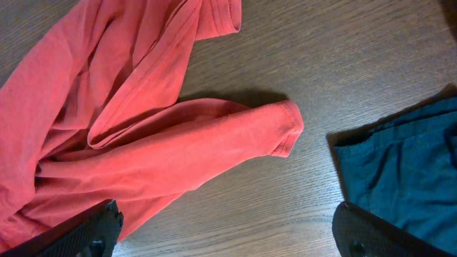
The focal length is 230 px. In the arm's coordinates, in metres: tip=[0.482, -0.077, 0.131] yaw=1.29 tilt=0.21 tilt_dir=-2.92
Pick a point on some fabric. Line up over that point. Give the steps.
Fabric: at (102, 142)
Where the gripper would land: (240, 136)
Error right in the image: about -0.135 m
Error up in the image: about -0.013 m
Image right, in the arm's axes = (cos(yaw), sin(yaw)) = (cos(1.29), sin(1.29)) = (0.277, 0.961)
Image up, in the arm's axes = (-sin(yaw), cos(yaw)) = (-0.961, 0.277)
Move = error right * image right + error up * image up = -0.135 * (0.277, 0.961) + (-0.013) * (-0.961, 0.277) = (-0.025, -0.133) m
Goal = tip + move = (0.482, -0.077) + (-0.025, -0.133) = (0.457, -0.210) m
Distance to move = sqrt((-0.025)^2 + (-0.133)^2) = 0.135 m
Already lined up (within 0.02 m)? 0.135 >= 0.02, so no
